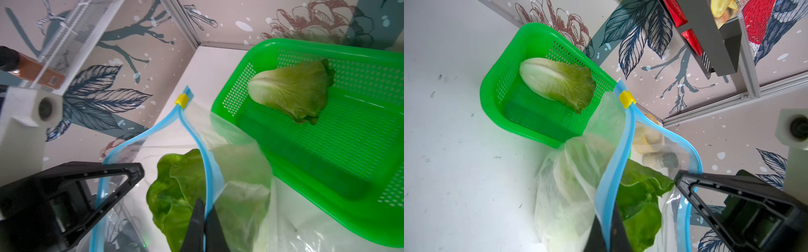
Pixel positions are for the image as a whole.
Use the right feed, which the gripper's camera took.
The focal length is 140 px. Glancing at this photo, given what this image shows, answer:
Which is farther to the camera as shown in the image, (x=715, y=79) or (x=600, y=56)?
(x=715, y=79)

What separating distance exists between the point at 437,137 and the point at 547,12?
39.1 cm

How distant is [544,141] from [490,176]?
0.13 metres

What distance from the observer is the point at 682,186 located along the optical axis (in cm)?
13.9

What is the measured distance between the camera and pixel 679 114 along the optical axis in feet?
2.93

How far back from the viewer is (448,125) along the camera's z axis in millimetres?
258

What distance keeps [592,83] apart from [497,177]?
0.29 m

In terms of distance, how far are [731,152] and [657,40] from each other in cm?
57.3

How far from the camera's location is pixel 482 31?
1.105ft

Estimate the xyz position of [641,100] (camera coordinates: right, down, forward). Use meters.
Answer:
(0.197, -0.116, 0.771)

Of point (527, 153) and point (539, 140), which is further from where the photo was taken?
point (527, 153)

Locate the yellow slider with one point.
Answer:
[626,99]

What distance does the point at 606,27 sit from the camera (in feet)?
1.49

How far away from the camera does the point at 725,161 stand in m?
0.65

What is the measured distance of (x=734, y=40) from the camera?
377 mm

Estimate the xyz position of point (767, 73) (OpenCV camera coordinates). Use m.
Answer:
(0.649, -0.185, 0.562)

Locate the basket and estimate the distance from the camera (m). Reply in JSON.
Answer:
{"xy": [484, 93], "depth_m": 0.229}

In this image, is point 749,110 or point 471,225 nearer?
point 471,225

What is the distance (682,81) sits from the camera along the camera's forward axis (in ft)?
2.17
